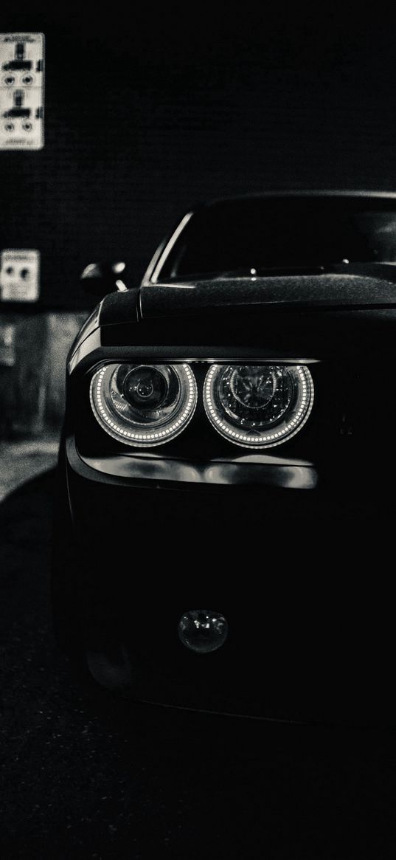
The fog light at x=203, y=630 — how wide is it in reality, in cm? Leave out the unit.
8.2
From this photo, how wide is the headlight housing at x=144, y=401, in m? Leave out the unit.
0.181
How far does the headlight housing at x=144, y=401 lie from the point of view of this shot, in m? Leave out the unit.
1.989
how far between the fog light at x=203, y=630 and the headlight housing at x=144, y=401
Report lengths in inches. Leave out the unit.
15.9
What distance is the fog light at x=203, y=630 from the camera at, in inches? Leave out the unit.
75.3
